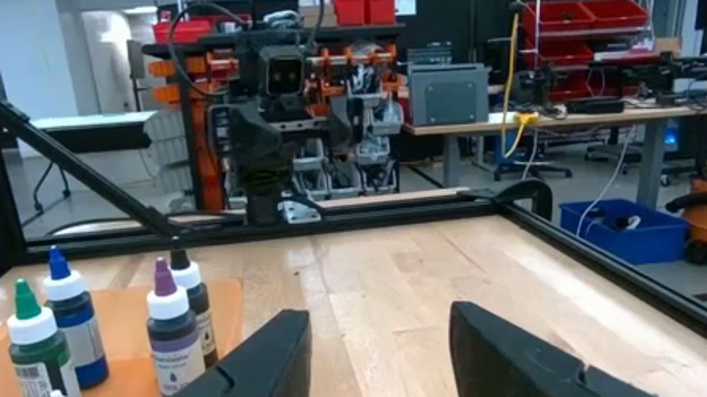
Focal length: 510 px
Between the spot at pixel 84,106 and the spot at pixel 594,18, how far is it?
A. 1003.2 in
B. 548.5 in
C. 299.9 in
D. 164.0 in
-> D
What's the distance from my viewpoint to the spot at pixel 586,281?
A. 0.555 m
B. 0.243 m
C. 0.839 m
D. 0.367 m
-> A
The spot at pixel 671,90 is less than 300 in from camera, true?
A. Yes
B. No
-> A
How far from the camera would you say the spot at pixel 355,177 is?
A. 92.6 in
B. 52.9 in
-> A
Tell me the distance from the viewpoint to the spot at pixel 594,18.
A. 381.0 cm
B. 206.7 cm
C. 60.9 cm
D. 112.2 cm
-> A
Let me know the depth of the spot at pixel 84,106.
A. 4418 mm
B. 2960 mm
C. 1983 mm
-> A
